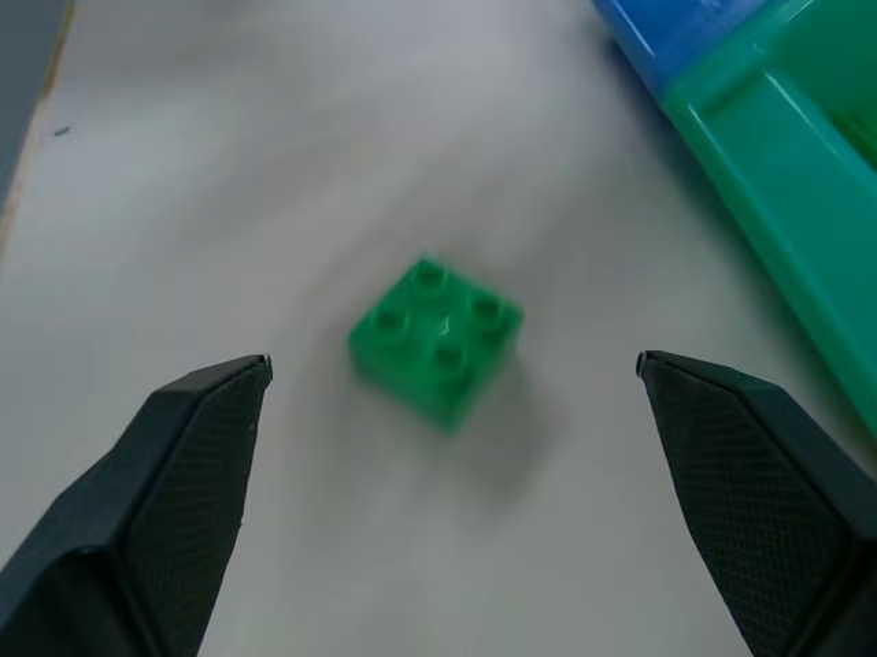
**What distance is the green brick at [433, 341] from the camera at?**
~13.0 centimeters

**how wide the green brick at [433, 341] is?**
~3.3 centimeters

